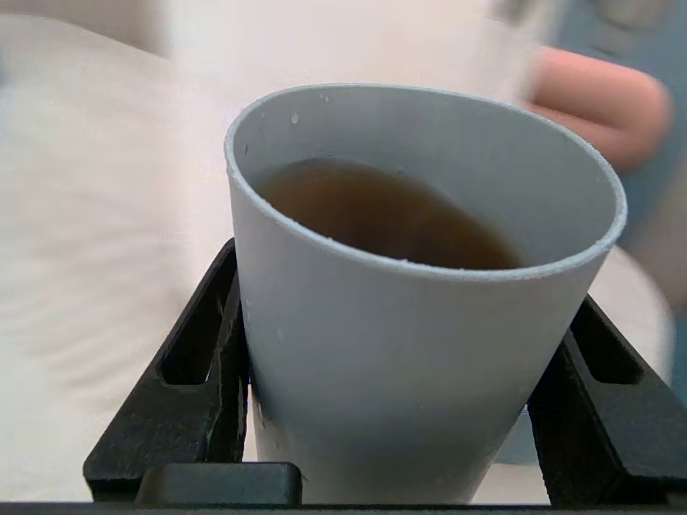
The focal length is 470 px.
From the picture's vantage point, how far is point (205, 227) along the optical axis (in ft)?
0.98

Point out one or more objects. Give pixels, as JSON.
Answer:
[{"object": "cup", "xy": [406, 357]}]

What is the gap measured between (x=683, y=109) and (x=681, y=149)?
0.09 m

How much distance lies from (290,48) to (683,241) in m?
1.17

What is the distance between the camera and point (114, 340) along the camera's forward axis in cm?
33.9

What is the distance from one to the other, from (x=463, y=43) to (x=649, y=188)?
3.311ft

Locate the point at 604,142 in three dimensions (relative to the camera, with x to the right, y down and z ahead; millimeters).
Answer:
(538, -237, 965)

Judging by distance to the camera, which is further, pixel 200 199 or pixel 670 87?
pixel 670 87

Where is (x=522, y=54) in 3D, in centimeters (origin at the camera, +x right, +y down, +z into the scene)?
(9.0, -10.3, 23.6)

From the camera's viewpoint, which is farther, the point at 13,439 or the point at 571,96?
the point at 571,96

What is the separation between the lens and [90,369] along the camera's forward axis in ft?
1.06

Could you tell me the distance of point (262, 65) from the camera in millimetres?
221

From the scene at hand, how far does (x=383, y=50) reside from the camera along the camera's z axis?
210 mm

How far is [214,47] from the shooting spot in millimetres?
230

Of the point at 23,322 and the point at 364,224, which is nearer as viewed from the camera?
the point at 364,224

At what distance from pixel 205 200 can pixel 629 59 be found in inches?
38.47

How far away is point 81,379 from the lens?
0.32 metres

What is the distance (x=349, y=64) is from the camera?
0.21 m
